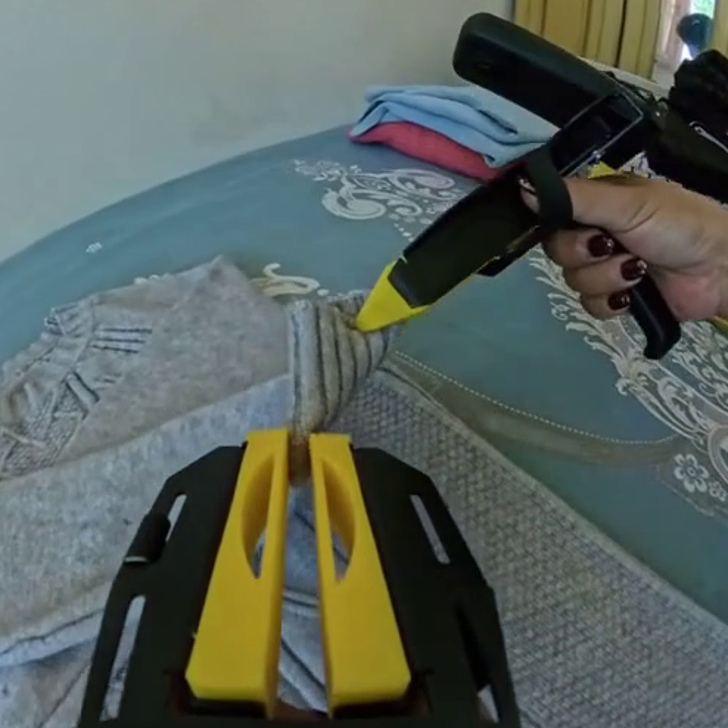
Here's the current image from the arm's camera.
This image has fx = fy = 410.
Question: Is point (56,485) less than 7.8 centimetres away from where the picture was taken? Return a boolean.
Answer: false

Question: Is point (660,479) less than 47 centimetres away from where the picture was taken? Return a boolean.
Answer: true

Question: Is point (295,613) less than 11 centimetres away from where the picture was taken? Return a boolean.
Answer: false

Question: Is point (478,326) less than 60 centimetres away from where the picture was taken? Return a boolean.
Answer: true

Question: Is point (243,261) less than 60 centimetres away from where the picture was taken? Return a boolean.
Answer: true

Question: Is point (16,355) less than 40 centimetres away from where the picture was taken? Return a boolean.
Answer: true

